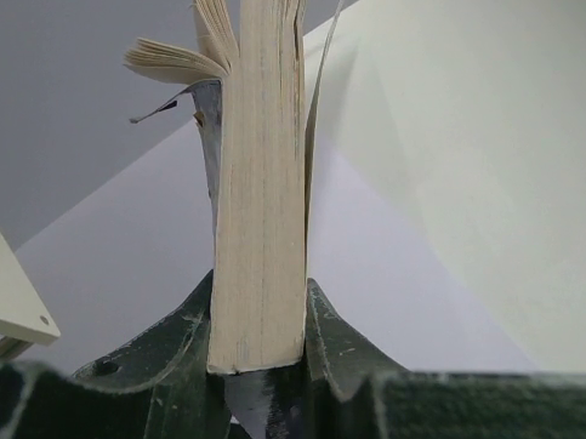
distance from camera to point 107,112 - 868mm
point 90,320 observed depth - 916mm
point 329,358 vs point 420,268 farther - point 420,268
